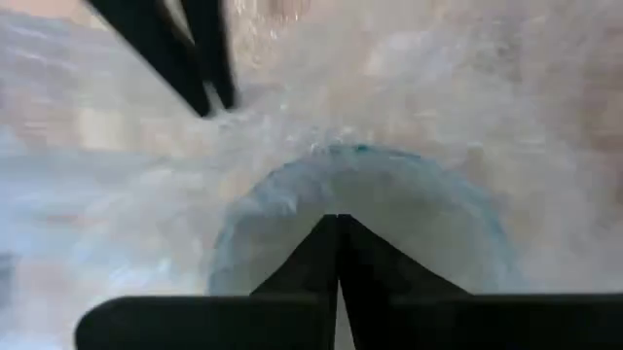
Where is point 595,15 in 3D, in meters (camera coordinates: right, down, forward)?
(0.155, -0.089, 0.172)

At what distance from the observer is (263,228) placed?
20.2 centimetres

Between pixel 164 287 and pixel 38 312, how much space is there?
9.4 cm

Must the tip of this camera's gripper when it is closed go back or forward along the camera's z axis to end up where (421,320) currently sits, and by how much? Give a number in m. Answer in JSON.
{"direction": "back", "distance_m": 0.063}

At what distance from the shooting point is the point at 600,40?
17.3 centimetres

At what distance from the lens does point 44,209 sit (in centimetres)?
21.0

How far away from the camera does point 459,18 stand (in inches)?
7.01

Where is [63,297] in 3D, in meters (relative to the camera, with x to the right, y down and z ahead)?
(-0.171, 0.083, 0.214)

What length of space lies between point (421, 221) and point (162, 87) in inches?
7.09

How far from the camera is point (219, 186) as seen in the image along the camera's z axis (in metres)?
0.199

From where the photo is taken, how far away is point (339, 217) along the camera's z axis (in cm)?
10.1

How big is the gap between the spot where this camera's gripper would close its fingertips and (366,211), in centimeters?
8.6

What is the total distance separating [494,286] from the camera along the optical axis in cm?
18.9

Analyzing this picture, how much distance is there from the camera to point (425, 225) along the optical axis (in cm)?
19.0

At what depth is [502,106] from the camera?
0.593ft

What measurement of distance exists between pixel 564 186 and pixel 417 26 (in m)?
0.126

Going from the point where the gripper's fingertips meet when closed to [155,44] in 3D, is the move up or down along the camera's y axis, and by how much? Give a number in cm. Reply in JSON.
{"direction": "up", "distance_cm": 4.9}

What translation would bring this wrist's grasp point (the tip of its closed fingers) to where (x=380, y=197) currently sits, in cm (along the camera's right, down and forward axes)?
(3.0, -0.6, 8.2)

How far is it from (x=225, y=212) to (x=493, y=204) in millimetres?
164

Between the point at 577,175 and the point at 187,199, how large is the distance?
0.771 feet

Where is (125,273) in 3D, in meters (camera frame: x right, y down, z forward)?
(-0.126, 0.065, 0.209)

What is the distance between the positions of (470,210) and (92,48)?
25.5 centimetres
